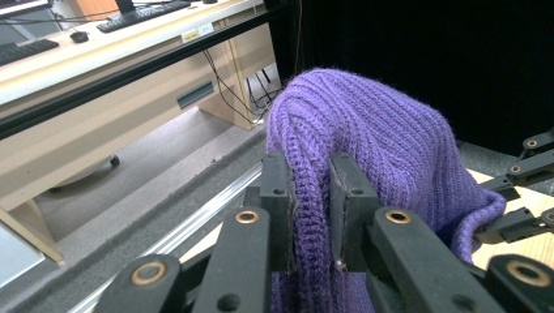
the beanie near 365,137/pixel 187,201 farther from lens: Pixel 187,201
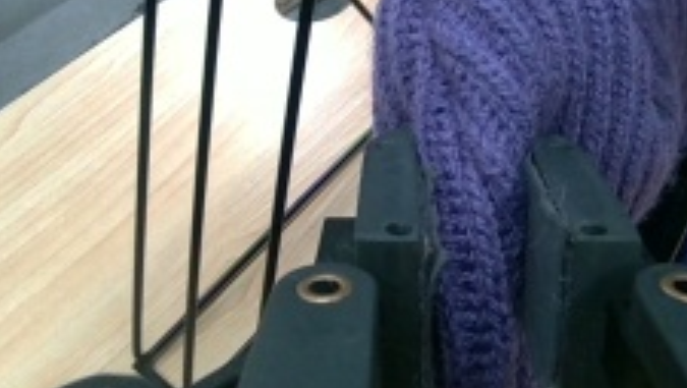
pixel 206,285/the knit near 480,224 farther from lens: Pixel 206,285
